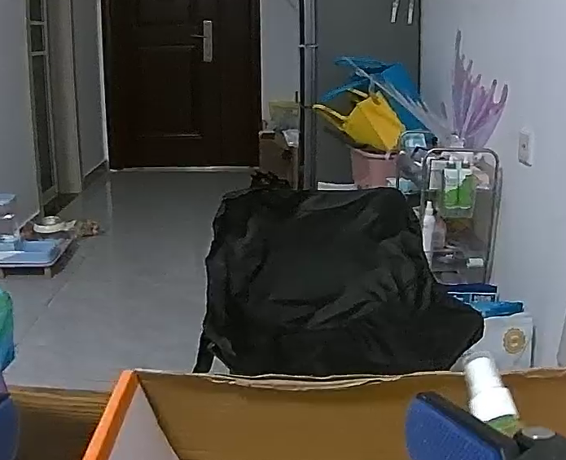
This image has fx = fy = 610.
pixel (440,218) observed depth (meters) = 1.85
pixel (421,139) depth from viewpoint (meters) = 2.11
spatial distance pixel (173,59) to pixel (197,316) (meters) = 2.72
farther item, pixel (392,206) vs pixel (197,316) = pixel (197,316)
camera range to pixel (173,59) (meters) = 4.35
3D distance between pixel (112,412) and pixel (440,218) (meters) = 1.68
